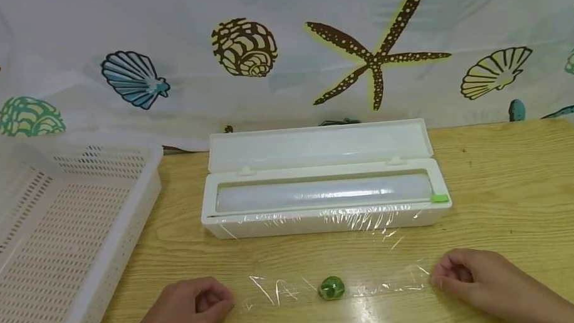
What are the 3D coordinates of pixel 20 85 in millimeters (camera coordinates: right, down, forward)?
(-367, -115, 479)

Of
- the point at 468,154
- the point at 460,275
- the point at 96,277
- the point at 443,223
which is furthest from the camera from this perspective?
the point at 468,154

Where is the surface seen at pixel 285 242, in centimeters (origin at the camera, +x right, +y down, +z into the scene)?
(-0.2, 13.7, 50.1)

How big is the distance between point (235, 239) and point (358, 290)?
198mm

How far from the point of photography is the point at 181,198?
57.2 cm

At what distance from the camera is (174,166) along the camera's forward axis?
0.607m

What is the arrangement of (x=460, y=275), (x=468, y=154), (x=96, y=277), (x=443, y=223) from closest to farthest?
(x=96, y=277), (x=460, y=275), (x=443, y=223), (x=468, y=154)

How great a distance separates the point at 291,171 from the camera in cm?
49.1

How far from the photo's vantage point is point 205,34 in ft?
1.377

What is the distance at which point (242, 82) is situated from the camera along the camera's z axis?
1.615ft

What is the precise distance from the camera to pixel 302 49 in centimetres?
43.8

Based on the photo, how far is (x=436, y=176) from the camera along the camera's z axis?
1.529ft

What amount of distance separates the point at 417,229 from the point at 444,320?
0.461 ft

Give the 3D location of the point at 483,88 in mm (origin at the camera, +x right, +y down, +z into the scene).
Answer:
(314, -130, 530)

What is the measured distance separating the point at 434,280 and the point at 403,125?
25.3cm

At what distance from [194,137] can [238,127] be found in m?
0.080

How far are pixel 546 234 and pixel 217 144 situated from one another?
514mm

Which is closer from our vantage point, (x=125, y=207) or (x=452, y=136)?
(x=125, y=207)

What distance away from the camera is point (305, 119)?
57.4cm

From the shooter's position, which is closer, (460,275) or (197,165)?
(460,275)

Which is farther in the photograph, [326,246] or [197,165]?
[197,165]

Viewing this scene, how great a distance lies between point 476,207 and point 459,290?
18.1 centimetres

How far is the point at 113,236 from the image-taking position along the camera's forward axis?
0.422 metres
